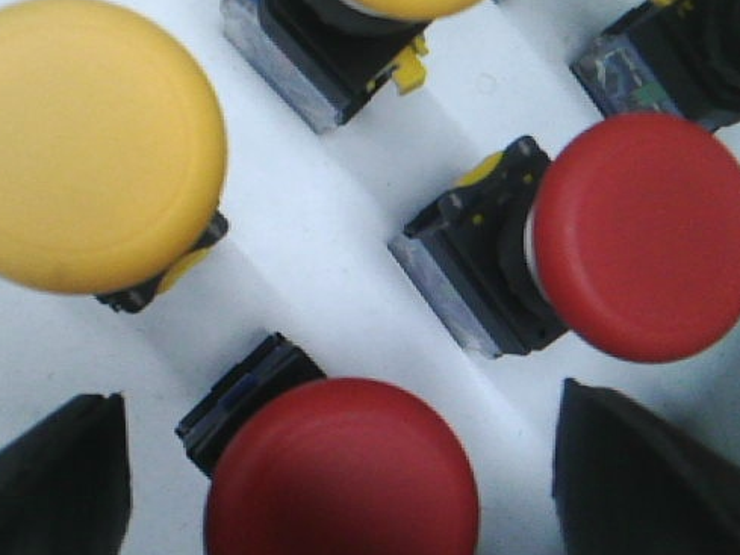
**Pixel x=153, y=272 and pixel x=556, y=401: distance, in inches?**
4.9 inches.

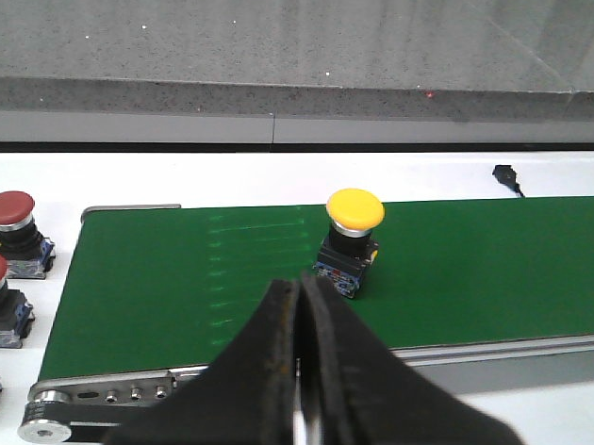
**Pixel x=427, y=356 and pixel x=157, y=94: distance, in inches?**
15.2 inches.

